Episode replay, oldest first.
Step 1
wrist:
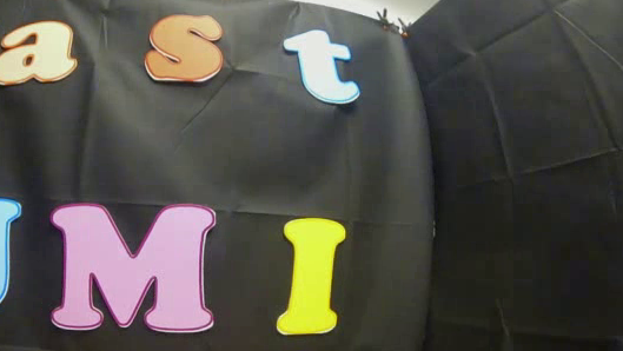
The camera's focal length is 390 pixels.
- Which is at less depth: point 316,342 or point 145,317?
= point 145,317
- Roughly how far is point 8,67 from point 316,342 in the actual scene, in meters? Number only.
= 1.100
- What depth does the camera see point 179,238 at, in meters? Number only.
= 0.741
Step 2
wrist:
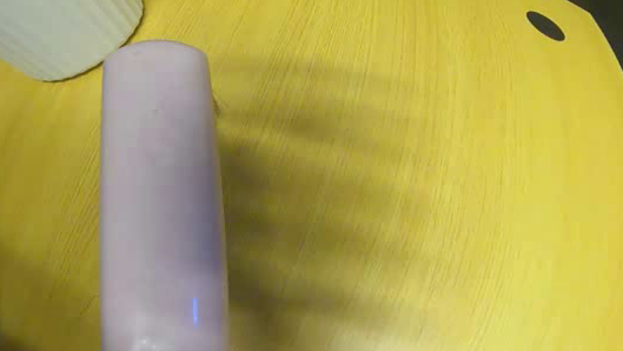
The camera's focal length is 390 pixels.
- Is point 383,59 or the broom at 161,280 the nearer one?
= broom at 161,280
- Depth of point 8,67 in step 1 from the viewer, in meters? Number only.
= 0.701
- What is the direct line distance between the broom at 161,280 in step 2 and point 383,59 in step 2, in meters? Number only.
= 0.280
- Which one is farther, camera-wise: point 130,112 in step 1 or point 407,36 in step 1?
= point 407,36 in step 1
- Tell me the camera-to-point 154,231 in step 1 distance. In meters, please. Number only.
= 0.720
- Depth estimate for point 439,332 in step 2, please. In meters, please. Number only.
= 0.232
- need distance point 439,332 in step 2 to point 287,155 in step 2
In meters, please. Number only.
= 0.176
